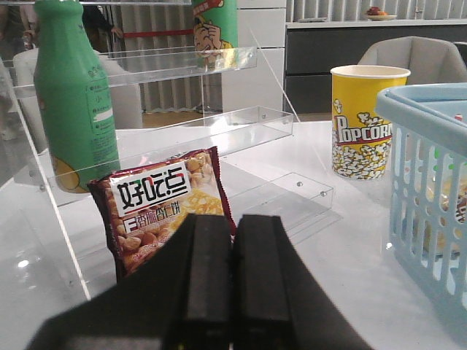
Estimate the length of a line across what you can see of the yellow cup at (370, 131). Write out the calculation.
Physical size ≈ 19.7 cm
Edges: (370, 65), (370, 179)
Size in the image = 179 − 65 = 114 px
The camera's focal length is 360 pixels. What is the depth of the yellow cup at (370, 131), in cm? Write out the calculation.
Distance = focal length × physical size ÷ size in the image = 360 × 19.7 ÷ 114 = 62.2 cm
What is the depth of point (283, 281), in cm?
8.1
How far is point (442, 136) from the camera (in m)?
0.271
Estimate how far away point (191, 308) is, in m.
0.073
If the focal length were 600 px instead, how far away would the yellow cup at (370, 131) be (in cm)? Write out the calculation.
Distance = focal length × physical size ÷ size in the image = 600 × 19.7 ÷ 114 = 103.7 cm
